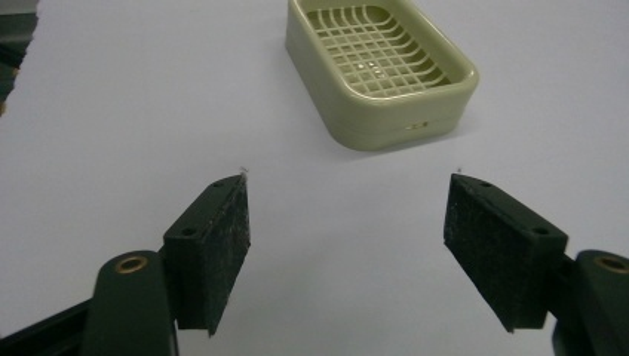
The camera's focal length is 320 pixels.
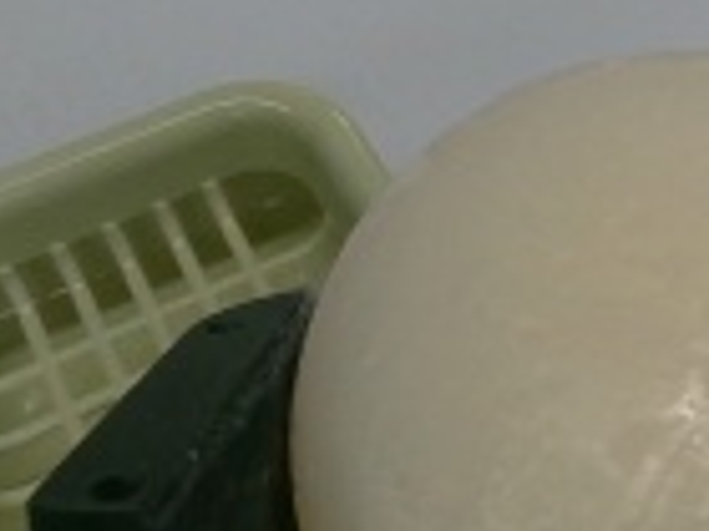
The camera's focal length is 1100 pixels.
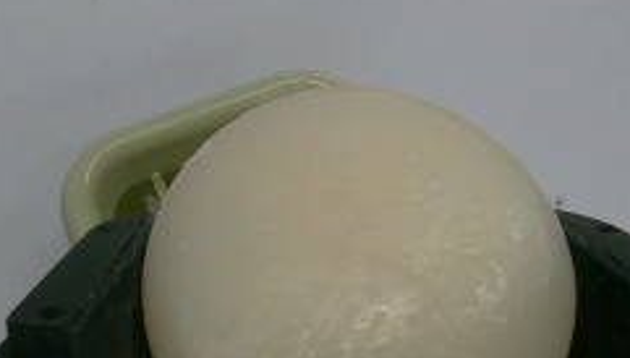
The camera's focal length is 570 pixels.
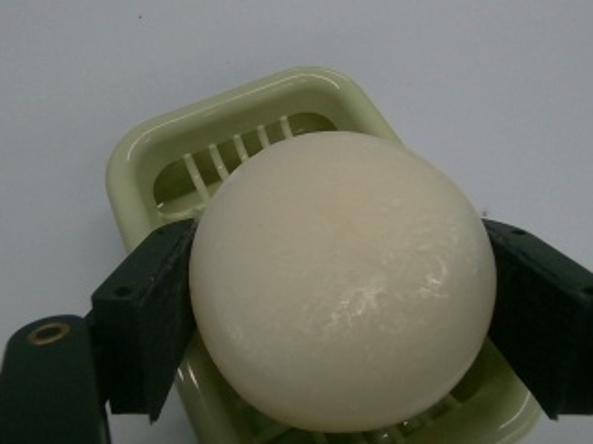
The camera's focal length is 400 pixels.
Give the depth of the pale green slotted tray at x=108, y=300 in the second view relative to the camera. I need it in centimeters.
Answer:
It's roughly 19.0 cm from the lens.
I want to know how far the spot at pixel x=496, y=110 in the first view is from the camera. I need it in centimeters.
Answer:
It's 21.1 cm away.
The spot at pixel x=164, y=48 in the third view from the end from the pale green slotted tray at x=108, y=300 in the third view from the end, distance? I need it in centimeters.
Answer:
That's roughly 7.2 cm.
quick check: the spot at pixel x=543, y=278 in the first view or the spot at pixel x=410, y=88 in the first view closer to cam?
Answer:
The spot at pixel x=543, y=278 in the first view is nearer the lens.
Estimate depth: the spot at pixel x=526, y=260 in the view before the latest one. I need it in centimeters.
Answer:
Estimated at 7.5 cm.
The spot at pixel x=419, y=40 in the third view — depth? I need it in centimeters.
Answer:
It's roughly 21.4 cm from the lens.
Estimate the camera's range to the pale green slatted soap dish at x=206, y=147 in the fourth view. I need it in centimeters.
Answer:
It's 13.0 cm away.
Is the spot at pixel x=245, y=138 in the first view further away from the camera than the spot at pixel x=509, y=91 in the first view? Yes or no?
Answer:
no
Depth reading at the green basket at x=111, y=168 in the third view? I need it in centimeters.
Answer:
It's roughly 14.0 cm from the lens.
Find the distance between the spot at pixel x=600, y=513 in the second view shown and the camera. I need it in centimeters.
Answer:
Approximately 6.6 cm.
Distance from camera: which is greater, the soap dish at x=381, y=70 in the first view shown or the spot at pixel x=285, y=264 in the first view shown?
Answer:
The soap dish at x=381, y=70 in the first view shown is more distant.
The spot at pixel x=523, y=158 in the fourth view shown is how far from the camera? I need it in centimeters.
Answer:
Around 16.1 cm.
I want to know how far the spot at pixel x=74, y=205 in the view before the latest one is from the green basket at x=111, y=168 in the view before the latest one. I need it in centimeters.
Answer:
It's about 1.3 cm.
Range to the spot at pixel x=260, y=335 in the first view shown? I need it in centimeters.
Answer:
12.2 cm, roughly.
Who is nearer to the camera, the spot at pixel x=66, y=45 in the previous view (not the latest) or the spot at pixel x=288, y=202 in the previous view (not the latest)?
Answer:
I'd say the spot at pixel x=288, y=202 in the previous view (not the latest).
